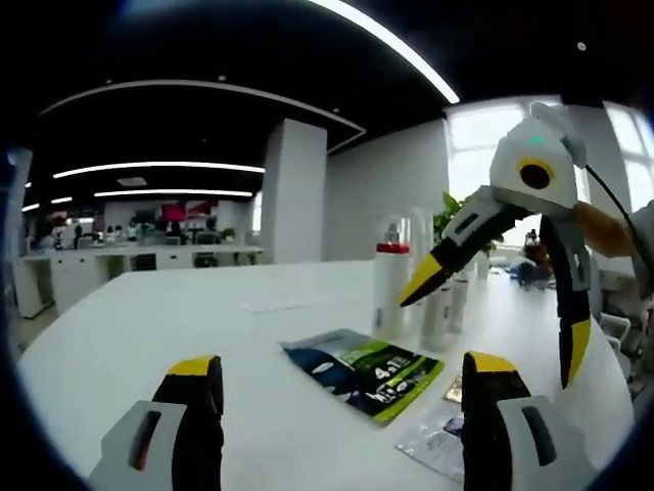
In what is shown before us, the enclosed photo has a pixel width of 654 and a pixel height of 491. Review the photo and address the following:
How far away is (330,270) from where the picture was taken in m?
0.865

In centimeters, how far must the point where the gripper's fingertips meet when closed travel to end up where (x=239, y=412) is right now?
10.1

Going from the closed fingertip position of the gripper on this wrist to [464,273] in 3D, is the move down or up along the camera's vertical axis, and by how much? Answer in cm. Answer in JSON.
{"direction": "up", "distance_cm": 2.8}

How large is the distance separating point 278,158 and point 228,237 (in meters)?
2.275

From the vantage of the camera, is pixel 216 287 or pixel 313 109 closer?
pixel 216 287

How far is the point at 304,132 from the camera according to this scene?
2.746 meters

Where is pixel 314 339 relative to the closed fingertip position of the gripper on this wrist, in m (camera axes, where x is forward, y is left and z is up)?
(0.147, 0.027, -0.056)

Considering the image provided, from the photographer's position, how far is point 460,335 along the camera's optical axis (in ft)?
0.903

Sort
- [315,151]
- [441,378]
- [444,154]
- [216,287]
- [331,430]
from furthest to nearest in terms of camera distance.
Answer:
[315,151] → [444,154] → [216,287] → [441,378] → [331,430]

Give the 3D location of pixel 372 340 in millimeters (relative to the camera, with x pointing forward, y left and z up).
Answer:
(272, -47, -108)

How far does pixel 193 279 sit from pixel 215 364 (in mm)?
611

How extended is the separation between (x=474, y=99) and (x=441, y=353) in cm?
292.3

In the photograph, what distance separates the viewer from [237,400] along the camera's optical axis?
0.457 feet

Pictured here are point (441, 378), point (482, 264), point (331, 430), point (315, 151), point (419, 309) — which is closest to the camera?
point (331, 430)

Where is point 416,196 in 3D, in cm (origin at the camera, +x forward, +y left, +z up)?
(262.2, -103.7, 80.2)

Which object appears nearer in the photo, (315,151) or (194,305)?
(194,305)

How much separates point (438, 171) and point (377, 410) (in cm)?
278.7

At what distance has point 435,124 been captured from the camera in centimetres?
224.4

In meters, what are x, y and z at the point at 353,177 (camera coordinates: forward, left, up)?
(3.509, -0.274, 1.376)

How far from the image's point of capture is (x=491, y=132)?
1.698 m

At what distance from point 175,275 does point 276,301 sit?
458mm

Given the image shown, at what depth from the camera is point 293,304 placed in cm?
42.0

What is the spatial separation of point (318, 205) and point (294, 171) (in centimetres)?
59.1

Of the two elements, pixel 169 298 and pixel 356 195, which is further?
pixel 356 195

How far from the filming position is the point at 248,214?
15.567 feet

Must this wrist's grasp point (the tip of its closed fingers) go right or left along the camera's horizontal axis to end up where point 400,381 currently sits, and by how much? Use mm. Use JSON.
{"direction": "right", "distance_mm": 63}

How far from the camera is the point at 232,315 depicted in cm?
32.9
